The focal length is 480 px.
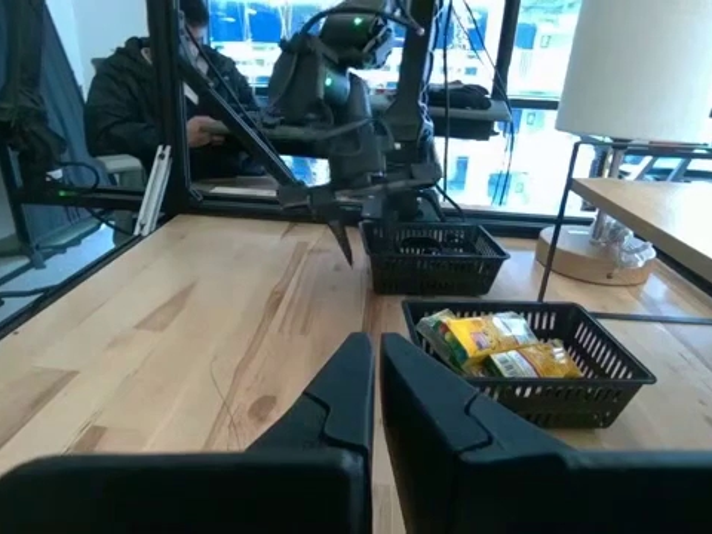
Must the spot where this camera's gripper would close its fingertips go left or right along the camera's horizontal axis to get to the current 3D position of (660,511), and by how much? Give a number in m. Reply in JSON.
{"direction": "right", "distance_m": 0.017}

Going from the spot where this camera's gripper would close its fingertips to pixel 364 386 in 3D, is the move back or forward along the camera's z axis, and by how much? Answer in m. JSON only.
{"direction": "back", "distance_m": 0.032}

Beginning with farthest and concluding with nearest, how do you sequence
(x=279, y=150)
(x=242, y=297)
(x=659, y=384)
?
(x=279, y=150)
(x=242, y=297)
(x=659, y=384)

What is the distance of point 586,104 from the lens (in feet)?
1.897

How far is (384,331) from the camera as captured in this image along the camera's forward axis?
46.6cm

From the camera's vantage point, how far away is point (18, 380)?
35.9 cm

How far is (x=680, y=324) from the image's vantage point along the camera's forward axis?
513mm

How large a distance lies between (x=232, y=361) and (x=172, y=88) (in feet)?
1.589

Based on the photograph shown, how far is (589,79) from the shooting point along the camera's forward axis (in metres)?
0.572

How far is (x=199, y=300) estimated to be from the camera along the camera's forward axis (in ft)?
1.639

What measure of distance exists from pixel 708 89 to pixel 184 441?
641 millimetres

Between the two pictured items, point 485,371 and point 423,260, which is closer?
point 485,371

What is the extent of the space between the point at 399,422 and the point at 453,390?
13 millimetres

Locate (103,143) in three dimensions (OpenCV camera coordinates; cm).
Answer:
(-85.7, -41.9, 158.9)

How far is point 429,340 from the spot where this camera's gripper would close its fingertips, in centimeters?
28.0

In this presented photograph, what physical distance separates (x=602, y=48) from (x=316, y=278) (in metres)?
0.418

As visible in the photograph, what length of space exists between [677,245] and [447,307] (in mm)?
168

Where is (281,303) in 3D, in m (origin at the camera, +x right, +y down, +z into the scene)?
(-0.079, 0.038, 0.504)

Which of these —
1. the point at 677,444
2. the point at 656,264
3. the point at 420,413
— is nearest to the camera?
the point at 420,413

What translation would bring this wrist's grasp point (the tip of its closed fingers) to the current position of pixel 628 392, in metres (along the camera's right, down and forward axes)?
(0.178, 0.067, 0.223)

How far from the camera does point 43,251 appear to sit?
272.8 cm

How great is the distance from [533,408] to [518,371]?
0.026m

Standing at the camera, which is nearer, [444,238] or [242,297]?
[242,297]

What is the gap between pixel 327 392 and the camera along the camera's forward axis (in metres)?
0.075

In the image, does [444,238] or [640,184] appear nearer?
[640,184]

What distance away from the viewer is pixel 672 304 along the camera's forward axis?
558 millimetres

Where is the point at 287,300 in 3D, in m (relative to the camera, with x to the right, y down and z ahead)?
(-0.074, 0.036, 0.512)
